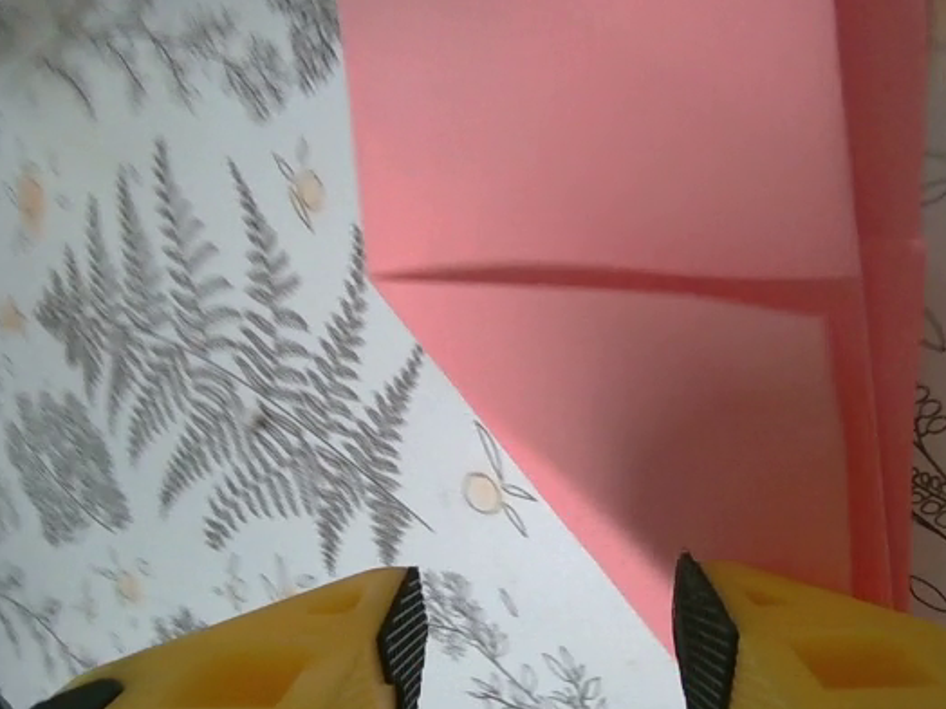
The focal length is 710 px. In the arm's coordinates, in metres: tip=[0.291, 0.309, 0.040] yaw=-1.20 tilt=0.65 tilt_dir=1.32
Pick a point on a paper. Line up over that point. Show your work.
Paper: pixel (603, 112)
Going straight down, the gripper lands at: (639, 528)
Error right in the image ≈ -0.005 m
Error up in the image ≈ 0.068 m
Image right, in the arm's axes = (cos(yaw), sin(yaw)) = (cos(-1.20), sin(-1.20)) = (0.362, -0.932)
Image up, in the arm's axes = (-sin(yaw), cos(yaw)) = (0.932, 0.362)
Move = error right × image right + error up × image up = -0.005 × (0.362, -0.932) + 0.068 × (0.932, 0.362) = (0.062, 0.029) m
New position = tip + move = (0.291, 0.309) + (0.062, 0.029) = (0.353, 0.338) m
Length of the move = √(0.062² + 0.029²) = 0.068 m
Lined up already (within 0.02 m)? 0.068 ≥ 0.02, so no
